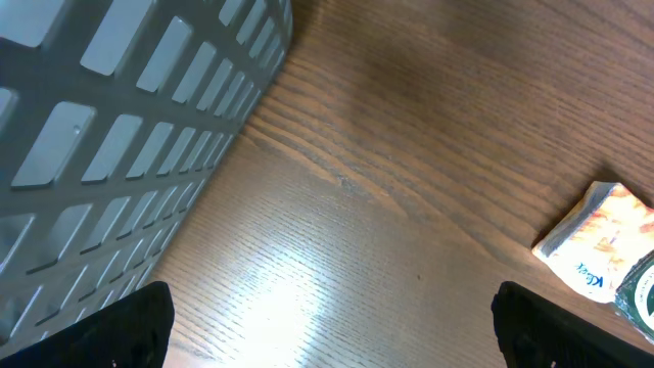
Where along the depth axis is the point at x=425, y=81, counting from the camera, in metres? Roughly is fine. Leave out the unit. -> 0.27
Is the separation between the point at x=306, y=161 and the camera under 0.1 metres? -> No.
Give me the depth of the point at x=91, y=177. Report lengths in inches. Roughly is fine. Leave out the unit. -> 5
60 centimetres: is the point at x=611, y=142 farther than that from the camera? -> No.
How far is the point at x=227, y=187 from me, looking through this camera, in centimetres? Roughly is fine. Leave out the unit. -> 28
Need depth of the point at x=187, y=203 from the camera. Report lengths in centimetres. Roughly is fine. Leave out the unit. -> 27
